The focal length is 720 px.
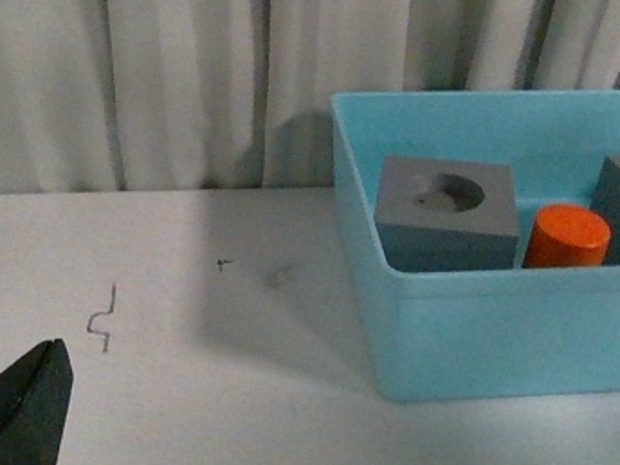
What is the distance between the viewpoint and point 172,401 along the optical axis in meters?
0.43

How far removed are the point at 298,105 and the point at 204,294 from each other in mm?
175

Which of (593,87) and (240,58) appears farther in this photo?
(593,87)

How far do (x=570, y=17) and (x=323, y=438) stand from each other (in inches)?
14.95

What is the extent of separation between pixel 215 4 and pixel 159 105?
3.75 inches

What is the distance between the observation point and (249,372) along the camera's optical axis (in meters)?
0.45

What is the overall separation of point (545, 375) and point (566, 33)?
0.954 ft

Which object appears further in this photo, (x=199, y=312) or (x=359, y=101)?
(x=359, y=101)

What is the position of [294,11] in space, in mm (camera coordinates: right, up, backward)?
(-12, 163, -525)

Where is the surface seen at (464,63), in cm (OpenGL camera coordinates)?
(12.7, 14.0, -59.4)

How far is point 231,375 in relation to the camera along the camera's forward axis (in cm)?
45.1

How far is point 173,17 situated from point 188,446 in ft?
0.99

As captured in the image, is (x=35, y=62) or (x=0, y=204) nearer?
(x=35, y=62)

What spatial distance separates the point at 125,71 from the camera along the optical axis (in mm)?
544

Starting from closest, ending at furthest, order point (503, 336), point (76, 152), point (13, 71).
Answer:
point (503, 336), point (13, 71), point (76, 152)

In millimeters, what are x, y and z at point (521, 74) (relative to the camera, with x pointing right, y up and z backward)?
(178, 133, -606)

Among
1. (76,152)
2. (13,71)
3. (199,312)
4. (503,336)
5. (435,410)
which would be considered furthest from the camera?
(76,152)

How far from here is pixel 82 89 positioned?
0.56 m

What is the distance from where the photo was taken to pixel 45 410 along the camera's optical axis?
0.09 metres

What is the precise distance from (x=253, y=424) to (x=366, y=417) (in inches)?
2.62

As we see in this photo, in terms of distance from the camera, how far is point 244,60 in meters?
0.56

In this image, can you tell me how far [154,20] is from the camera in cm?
51.9

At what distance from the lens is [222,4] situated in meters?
0.53
